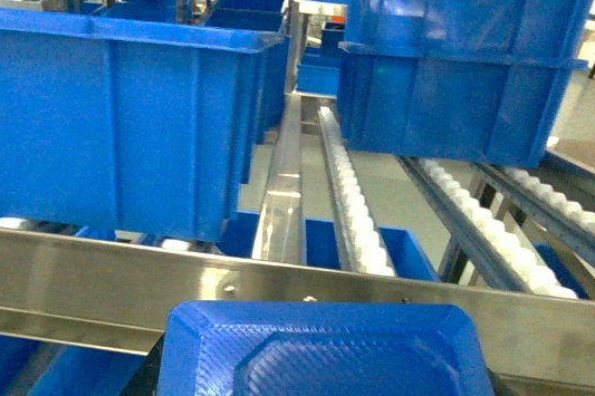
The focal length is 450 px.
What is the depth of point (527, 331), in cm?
33.2
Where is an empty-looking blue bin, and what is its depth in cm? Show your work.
Location: (108, 134)
Endpoints: (66, 222), (85, 15)
Apparent size = √((85 - 66)² + (222 - 15)²) = 208 px
Physical size ≈ 17.1 cm
Depth = focal length × physical size / apparent size = 450 × 17.1 / 208 = 37.0 cm
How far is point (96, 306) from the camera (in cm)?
35.1
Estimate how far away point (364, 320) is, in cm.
6.8
